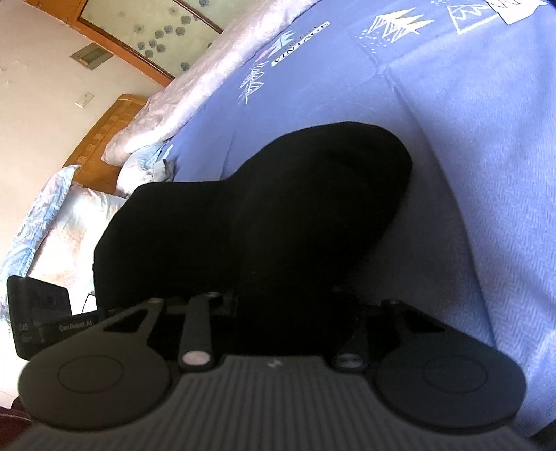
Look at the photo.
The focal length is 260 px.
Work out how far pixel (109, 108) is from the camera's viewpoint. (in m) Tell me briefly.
Seen from the camera, pixel (109, 108) lies at a depth of 1.484 m.
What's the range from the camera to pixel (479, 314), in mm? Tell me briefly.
Relative to the camera, pixel (479, 314) sits at a depth of 102 mm.
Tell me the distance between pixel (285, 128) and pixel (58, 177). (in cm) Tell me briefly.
From pixel (285, 128) to pixel (58, 177) it is 95.7 cm.
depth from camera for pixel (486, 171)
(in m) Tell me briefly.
The distance between the lens and pixel (486, 171) is 0.127 m.
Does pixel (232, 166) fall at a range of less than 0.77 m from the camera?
Yes.
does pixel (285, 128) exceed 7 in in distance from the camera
Yes.
